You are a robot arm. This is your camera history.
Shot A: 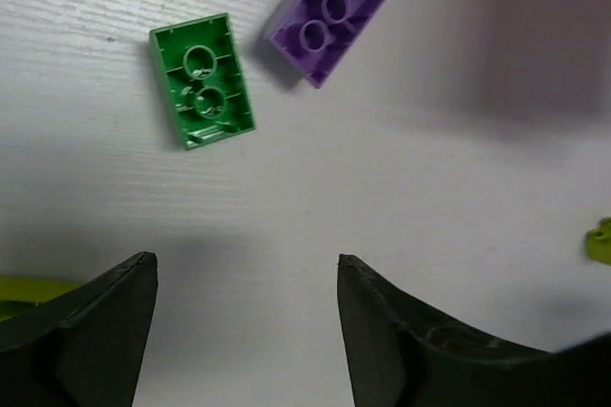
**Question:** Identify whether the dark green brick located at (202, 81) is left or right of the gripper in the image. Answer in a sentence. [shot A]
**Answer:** To grasp the dark green brick located at (202, 81), the jaws have to slide left.

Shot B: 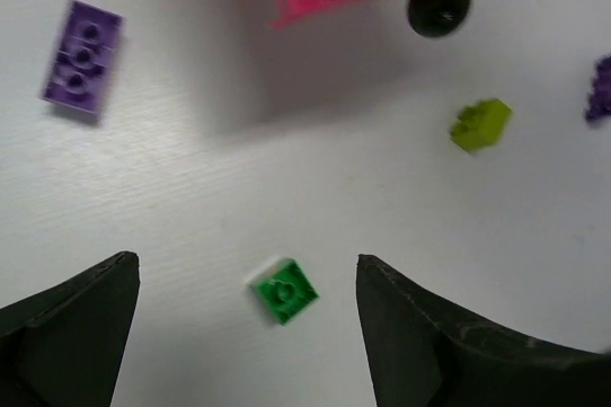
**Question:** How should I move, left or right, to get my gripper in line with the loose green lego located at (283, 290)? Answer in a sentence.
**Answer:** To grasp the loose green lego located at (283, 290), the jaws have to slide right.

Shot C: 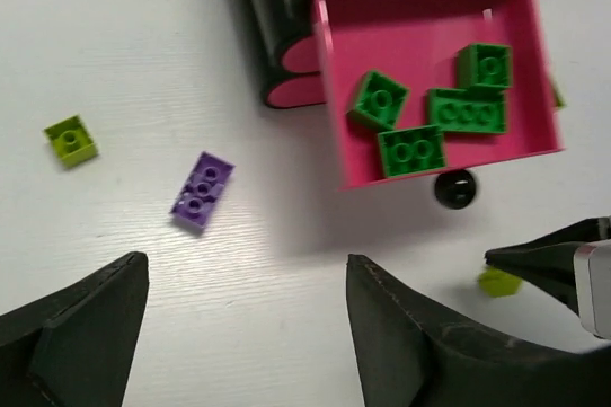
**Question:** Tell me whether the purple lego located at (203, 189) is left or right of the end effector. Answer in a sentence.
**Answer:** With the gripper as reference, the purple lego located at (203, 189) sits to the left.

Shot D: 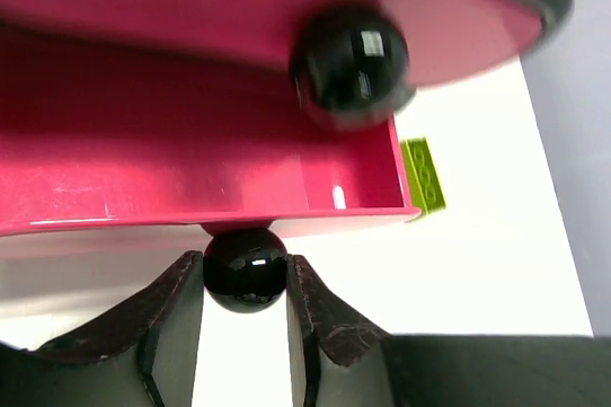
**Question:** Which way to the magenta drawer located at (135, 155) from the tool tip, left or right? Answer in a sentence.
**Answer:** To reach the magenta drawer located at (135, 155), the hand has to go left.

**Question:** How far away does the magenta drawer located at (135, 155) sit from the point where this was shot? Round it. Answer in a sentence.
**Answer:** The range from the camera to the magenta drawer located at (135, 155) is 6 inches.

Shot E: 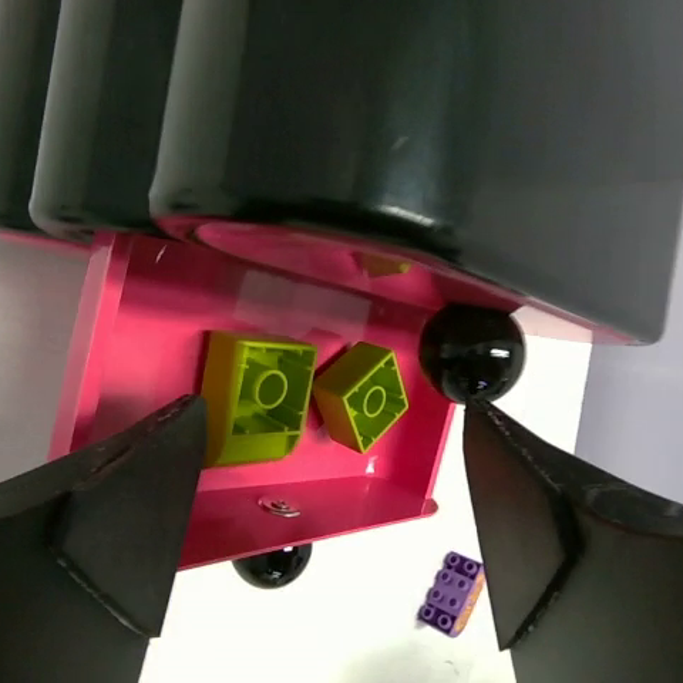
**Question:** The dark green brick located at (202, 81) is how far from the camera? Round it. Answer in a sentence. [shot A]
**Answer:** The camera is separated from the dark green brick located at (202, 81) by 7 inches.

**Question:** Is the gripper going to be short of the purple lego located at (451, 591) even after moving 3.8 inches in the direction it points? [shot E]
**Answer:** no

